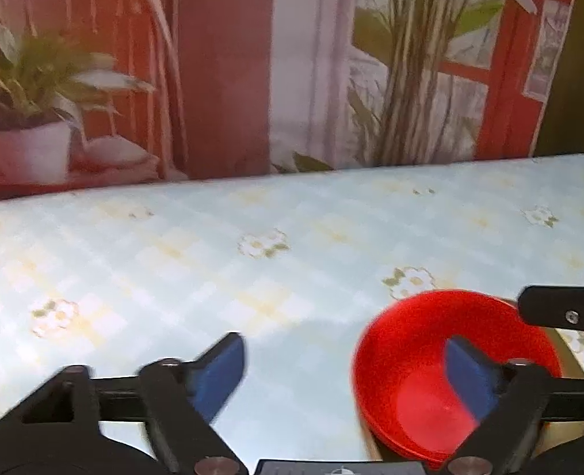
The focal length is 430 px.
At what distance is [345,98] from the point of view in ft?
1.615

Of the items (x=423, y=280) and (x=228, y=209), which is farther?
(x=228, y=209)

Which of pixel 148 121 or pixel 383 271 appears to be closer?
pixel 383 271

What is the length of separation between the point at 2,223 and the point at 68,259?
5.12 inches

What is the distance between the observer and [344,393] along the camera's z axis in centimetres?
25.7

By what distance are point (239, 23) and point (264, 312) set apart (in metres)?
0.305

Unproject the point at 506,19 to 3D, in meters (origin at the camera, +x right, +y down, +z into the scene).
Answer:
(0.255, -0.271, 0.435)

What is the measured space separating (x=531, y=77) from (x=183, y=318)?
1.685 ft

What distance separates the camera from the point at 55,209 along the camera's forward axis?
418mm

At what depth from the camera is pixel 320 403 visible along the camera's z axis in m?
0.251

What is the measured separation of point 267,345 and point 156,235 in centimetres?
16.2

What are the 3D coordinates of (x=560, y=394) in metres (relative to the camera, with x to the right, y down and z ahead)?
(0.056, 0.034, 0.075)

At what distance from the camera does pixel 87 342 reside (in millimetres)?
284

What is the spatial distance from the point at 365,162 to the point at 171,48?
0.923 feet

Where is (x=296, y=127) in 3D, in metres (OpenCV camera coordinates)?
(0.004, -0.132, 0.512)

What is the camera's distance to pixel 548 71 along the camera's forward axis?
1.584 feet

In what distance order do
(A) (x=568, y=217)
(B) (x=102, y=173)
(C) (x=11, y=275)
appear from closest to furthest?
(C) (x=11, y=275) → (A) (x=568, y=217) → (B) (x=102, y=173)

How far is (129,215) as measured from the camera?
1.345 feet

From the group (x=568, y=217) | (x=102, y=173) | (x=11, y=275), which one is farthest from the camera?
(x=102, y=173)

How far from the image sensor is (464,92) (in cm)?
49.1

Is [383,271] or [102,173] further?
[102,173]

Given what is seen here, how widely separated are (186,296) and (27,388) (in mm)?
143

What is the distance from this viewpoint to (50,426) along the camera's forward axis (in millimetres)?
66
